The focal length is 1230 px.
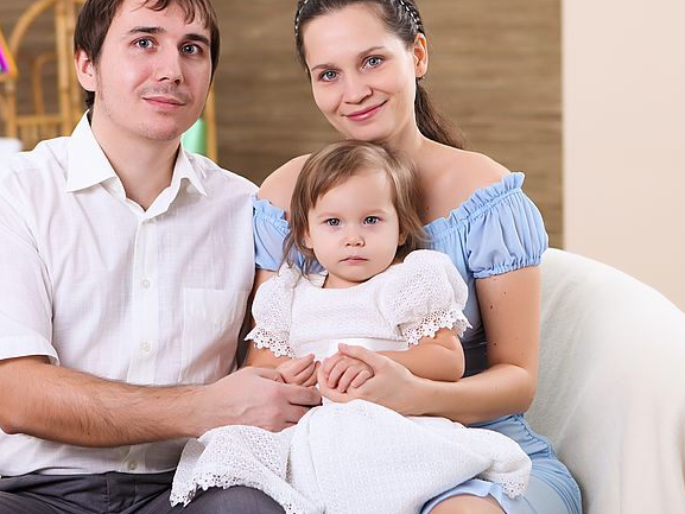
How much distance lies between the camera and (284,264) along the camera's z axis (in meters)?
2.18

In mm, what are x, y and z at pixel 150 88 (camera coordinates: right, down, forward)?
(-334, -292, 2123)

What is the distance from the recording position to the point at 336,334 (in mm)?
2050

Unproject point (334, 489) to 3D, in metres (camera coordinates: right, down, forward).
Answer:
(-0.01, 0.35, 1.84)

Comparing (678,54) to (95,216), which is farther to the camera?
(678,54)

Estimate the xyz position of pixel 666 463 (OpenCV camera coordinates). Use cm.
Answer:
(50, 32, 190)

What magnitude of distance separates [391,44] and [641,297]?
0.64m

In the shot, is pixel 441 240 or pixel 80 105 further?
pixel 80 105

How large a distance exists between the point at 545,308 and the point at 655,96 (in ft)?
9.72

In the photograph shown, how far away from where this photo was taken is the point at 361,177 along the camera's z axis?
204 centimetres

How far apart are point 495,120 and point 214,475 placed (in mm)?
3799

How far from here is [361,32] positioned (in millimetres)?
2156

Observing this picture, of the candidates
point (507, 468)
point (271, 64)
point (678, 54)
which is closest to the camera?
point (507, 468)

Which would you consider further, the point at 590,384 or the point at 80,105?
the point at 80,105

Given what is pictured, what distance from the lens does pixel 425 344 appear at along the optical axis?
6.57 ft

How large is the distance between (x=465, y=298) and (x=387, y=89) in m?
0.40

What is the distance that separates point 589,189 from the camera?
17.2 ft

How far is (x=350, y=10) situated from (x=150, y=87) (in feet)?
1.25

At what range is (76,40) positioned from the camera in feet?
7.40

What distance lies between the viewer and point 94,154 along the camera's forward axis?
2.15 metres

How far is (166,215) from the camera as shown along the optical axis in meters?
2.19

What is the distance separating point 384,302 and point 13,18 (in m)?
4.11

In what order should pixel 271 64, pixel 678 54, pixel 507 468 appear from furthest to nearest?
pixel 271 64 → pixel 678 54 → pixel 507 468
